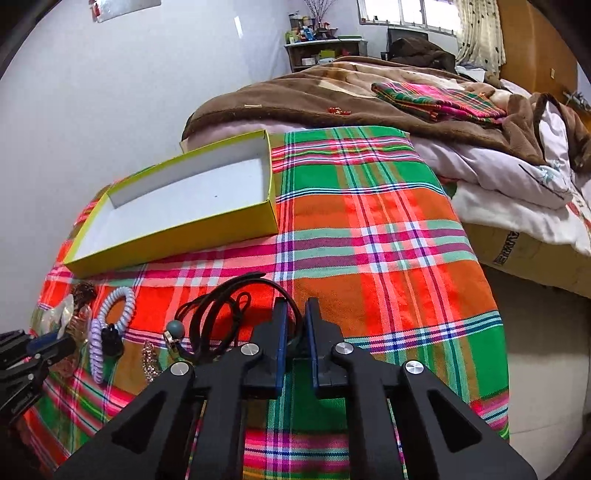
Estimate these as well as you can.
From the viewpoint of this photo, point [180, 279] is 168 millimeters away.
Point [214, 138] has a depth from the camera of 440 millimeters.
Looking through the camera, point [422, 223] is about 160 millimeters away.
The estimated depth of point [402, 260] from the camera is 144 millimeters.
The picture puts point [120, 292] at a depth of 163 millimeters.
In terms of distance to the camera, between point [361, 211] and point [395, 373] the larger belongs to point [361, 211].
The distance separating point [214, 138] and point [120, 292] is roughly 396 millimeters.
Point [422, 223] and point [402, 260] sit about 43 millimeters from each other.
